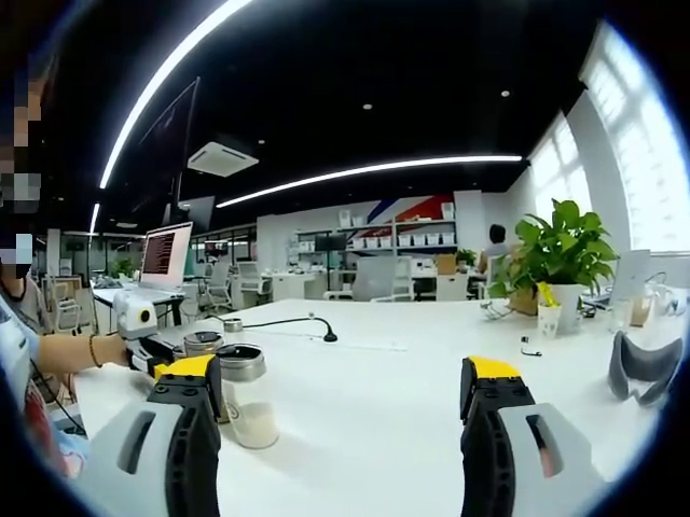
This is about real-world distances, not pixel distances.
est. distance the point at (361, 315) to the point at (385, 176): 13.8 feet
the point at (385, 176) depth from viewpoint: 14.8 feet
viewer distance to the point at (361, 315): 2.9 feet
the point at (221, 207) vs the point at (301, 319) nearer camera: the point at (301, 319)
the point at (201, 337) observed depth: 0.8 feet
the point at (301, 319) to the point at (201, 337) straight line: 1.9 feet
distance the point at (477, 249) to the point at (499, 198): 4.6 feet
